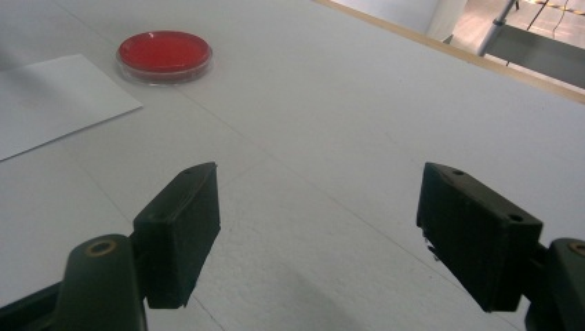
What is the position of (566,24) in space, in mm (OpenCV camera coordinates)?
(1489, -768, 1615)

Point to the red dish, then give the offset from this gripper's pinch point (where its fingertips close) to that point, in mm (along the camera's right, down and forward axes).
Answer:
(164, 54), offset (-118, -105, 146)

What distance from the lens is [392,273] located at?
0.498 ft

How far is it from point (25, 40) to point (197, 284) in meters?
0.295

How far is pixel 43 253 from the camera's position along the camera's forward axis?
0.450ft

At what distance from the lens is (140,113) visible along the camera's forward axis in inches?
8.53

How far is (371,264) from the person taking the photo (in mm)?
154

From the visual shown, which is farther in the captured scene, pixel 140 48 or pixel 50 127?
pixel 140 48

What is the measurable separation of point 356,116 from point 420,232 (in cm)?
11.2

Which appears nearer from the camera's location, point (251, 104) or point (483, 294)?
point (483, 294)

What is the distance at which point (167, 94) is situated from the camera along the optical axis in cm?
23.9

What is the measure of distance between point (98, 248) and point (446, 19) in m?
2.118

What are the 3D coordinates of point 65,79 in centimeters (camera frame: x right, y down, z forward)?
(-18.0, -6.9, 23.6)

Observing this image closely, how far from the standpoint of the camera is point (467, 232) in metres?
0.076

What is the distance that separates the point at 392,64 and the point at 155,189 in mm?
281

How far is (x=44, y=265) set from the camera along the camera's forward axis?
0.133 metres

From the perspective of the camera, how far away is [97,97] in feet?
0.734

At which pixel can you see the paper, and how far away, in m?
[47, 104], 0.212 m

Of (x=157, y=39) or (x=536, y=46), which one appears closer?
(x=157, y=39)
